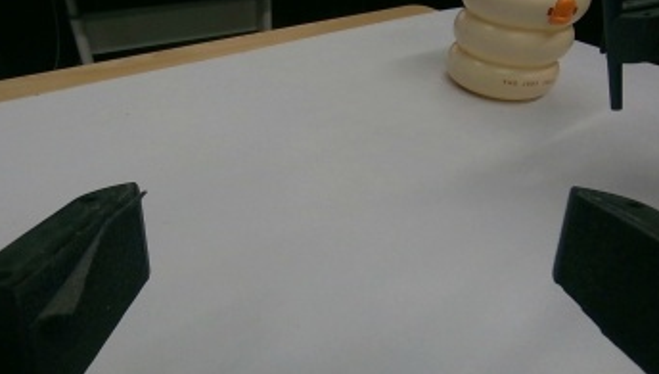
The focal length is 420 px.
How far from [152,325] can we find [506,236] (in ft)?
0.648

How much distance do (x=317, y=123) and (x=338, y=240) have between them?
13.0cm

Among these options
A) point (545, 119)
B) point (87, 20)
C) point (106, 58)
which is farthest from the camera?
point (106, 58)

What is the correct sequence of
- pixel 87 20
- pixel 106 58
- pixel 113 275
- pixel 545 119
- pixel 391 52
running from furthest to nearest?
1. pixel 106 58
2. pixel 87 20
3. pixel 391 52
4. pixel 545 119
5. pixel 113 275

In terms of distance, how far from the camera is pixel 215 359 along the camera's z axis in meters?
0.175

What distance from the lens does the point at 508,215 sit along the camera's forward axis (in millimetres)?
264

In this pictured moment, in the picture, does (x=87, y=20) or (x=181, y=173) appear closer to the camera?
(x=181, y=173)

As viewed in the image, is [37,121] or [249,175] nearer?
[249,175]

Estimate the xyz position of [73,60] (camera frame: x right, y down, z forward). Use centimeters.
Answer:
(-96.5, -47.7, 150.6)

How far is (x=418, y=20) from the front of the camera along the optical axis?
583 mm

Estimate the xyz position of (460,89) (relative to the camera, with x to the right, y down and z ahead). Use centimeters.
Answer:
(12.6, -9.4, 40.5)

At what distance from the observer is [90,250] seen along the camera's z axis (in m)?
0.067

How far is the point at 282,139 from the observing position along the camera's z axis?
1.035 ft

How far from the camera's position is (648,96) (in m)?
0.421

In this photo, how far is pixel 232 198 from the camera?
0.257m

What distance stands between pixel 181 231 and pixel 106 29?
1.585 metres

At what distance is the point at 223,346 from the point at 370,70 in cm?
32.6

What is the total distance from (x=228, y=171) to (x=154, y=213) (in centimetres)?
5.8

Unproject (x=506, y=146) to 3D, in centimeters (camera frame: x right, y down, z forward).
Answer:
(13.7, -3.1, 32.9)

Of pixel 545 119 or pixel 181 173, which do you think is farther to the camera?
pixel 545 119

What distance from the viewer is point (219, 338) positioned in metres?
0.183

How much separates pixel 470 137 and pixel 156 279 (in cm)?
25.3

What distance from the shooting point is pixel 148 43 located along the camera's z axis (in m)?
1.603
